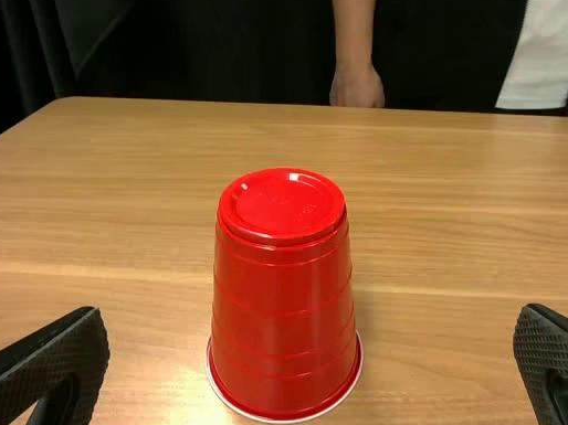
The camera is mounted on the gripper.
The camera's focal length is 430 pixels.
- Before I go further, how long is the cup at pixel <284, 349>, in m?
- approximately 0.135 m
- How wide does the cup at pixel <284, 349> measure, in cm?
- approximately 6.8 cm
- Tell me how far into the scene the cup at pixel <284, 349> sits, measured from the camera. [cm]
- approximately 20.5 cm
